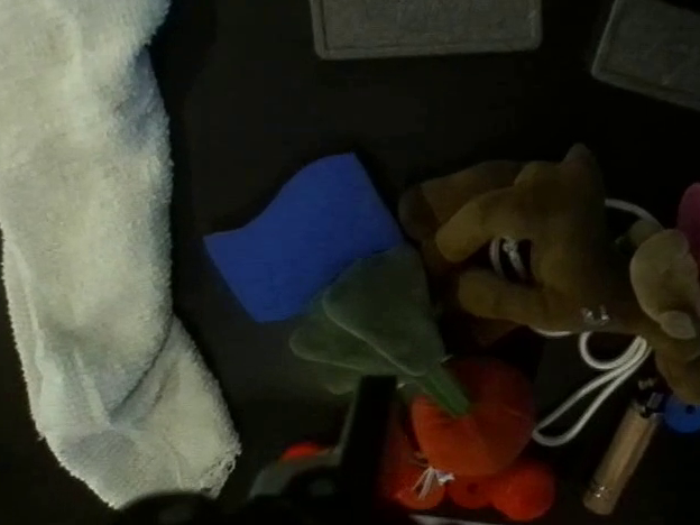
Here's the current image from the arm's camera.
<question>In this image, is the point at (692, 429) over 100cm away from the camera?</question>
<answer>no</answer>
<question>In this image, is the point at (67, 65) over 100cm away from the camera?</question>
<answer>no</answer>
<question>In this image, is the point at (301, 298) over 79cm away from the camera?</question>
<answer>no</answer>
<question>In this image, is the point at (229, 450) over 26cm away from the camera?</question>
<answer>yes</answer>
